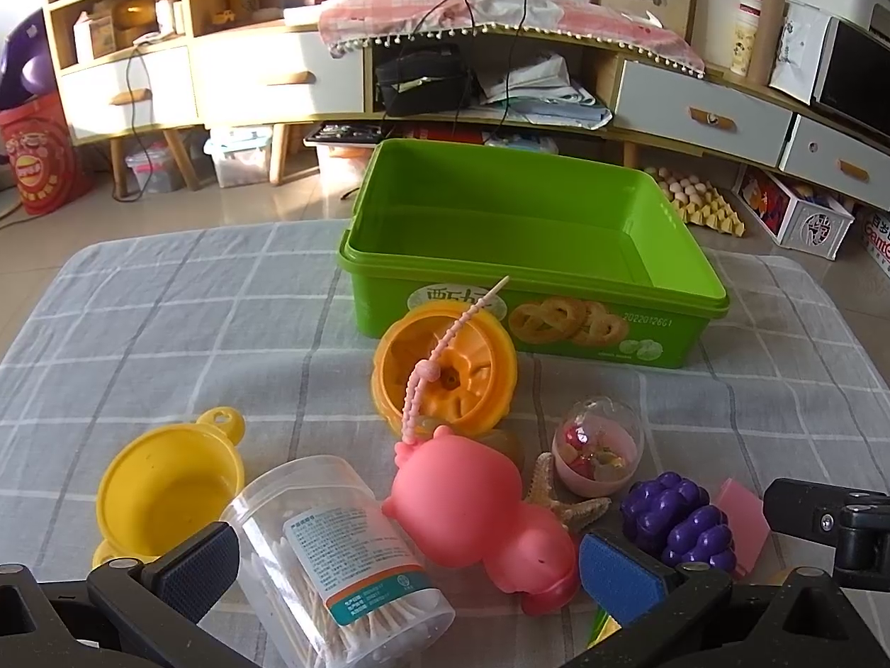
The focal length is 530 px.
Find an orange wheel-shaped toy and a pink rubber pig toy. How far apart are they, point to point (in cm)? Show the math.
Orange wheel-shaped toy: at (470, 397), depth ≈ 29.3 cm
Pink rubber pig toy: at (458, 503), depth ≈ 20.5 cm
Difference in the image plane ≈ 4.6 cm
Depth difference = 29.3 - 20.5 = 8.8 cm
Total distance = √(difference in the image plane² + depth difference²) = √(4.6² + 8.8²) = 9.9 cm
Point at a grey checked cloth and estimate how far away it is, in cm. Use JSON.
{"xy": [156, 330], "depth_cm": 35.9}
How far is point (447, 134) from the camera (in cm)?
112.2
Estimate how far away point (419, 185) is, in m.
0.454
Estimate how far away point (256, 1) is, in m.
0.987
